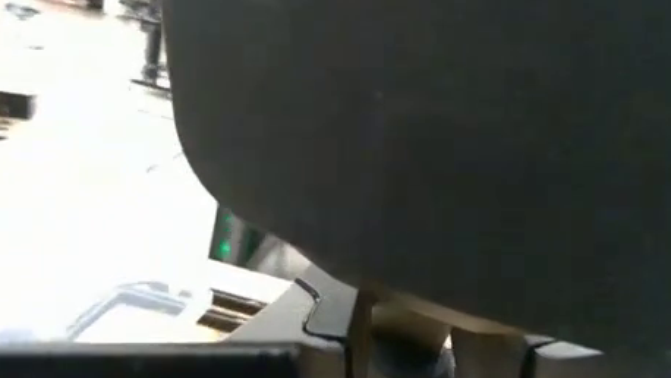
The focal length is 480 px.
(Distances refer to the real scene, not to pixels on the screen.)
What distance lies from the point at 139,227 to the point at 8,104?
2066 mm

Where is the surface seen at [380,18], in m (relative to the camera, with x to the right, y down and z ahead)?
(0.005, -0.020, 0.054)

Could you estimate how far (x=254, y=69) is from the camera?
0.061 meters

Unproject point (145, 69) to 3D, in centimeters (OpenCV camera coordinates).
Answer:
(-197.1, -124.9, 500.7)

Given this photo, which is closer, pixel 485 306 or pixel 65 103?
pixel 485 306

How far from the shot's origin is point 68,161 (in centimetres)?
346.1

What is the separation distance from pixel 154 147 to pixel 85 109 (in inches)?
40.69

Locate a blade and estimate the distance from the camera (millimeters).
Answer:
(479, 94), 53 millimeters

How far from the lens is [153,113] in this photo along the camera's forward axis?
16.800 ft

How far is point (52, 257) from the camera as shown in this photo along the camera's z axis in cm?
234.7

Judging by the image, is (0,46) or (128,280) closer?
(128,280)

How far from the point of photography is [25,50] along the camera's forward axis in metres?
4.329

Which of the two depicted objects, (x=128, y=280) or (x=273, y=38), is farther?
(x=128, y=280)

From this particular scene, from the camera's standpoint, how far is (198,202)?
3340mm

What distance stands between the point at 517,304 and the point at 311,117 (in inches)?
1.41

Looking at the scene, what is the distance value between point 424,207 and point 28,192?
3.386 metres

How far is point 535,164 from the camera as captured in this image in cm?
5.4

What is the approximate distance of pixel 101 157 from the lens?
145.46 inches
